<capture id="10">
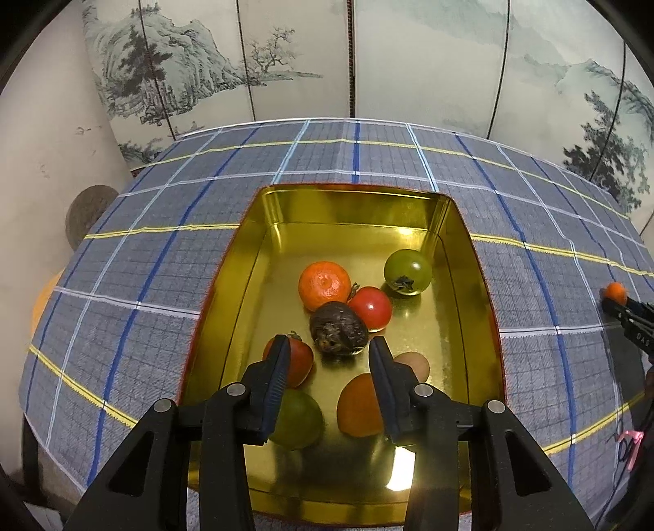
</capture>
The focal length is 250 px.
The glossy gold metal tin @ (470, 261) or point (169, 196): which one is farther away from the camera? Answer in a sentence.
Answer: Point (169, 196) is deeper.
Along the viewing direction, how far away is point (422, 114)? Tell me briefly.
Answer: Roughly 664 mm.
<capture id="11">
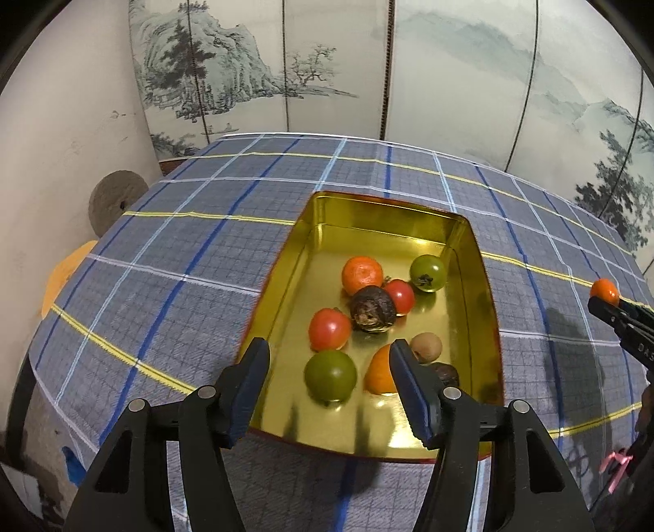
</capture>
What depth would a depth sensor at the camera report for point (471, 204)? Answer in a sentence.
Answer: That's 347 mm.
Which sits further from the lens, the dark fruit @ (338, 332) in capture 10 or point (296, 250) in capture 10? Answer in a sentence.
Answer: The more distant is point (296, 250) in capture 10.
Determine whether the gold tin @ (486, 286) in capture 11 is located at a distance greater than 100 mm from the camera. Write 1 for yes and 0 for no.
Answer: 1
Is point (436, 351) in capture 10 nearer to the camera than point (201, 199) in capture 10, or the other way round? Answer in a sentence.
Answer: Point (436, 351) in capture 10 sits closer.
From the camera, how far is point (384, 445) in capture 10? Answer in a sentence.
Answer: The depth is 131 mm.
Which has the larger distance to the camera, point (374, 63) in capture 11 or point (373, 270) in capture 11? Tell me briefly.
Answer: Looks like point (374, 63) in capture 11.
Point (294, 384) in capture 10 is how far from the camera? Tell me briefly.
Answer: Around 142 mm.
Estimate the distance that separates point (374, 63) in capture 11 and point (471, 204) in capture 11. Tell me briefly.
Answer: Looks like 648 mm.
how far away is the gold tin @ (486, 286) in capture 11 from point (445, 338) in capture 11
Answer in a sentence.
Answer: It's about 59 mm.
